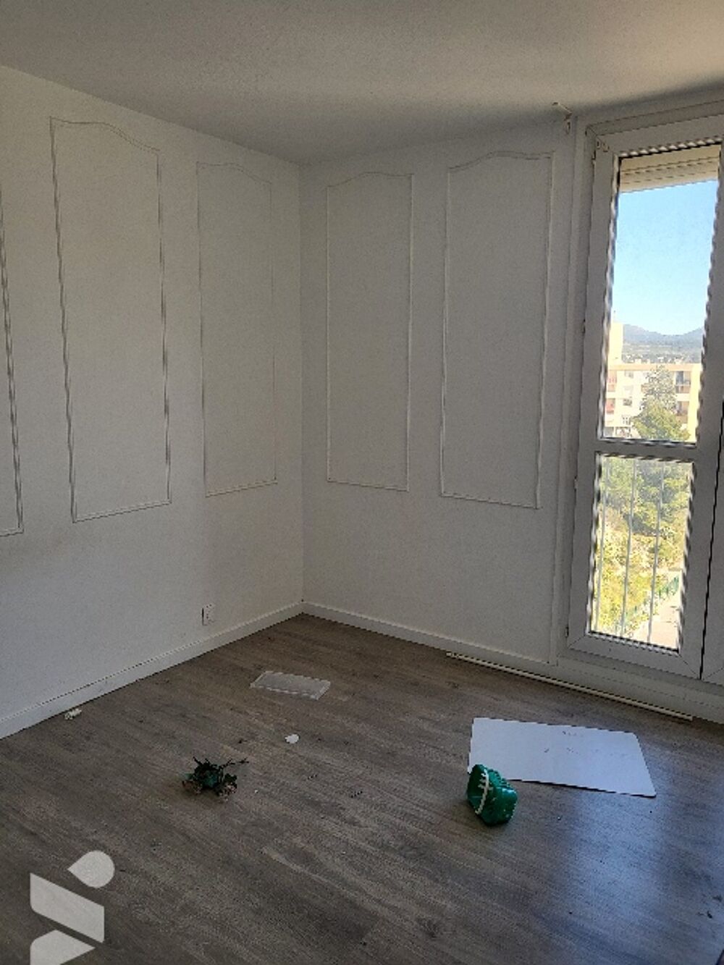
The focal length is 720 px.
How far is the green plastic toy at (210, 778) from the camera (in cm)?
247.6
